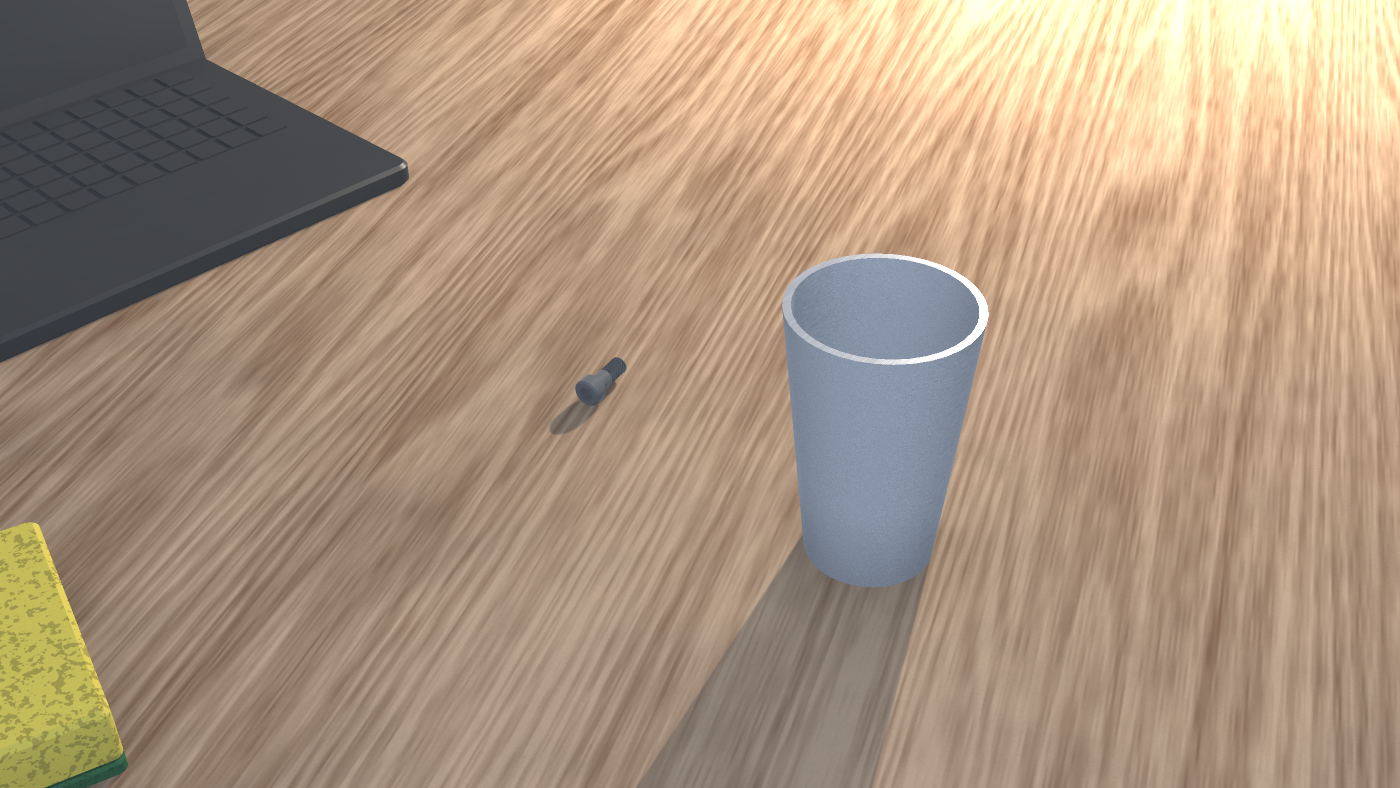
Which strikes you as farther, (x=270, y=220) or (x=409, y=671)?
(x=270, y=220)

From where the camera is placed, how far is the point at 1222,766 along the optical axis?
51.5 cm

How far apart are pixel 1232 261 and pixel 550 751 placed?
44.0 centimetres

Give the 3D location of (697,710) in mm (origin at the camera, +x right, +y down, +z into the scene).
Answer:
(-1, 108, 537)

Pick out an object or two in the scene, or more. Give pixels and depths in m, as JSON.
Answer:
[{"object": "cup", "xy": [878, 408], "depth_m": 0.527}]

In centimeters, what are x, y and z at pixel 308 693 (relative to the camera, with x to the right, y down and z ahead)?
(-13.6, 10.4, 54.5)

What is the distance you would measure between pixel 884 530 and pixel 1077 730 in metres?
0.096

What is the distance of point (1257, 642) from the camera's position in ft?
1.841

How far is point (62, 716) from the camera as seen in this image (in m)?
0.499

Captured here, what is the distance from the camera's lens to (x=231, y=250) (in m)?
0.778

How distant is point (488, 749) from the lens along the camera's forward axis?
1.719 ft

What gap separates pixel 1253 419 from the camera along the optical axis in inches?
26.32

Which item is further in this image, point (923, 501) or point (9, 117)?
point (9, 117)

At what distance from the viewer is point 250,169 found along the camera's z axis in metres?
0.835

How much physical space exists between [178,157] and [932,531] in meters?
0.485

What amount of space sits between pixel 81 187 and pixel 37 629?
0.357m

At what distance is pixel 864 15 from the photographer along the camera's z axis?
1.028 m

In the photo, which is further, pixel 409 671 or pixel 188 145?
pixel 188 145
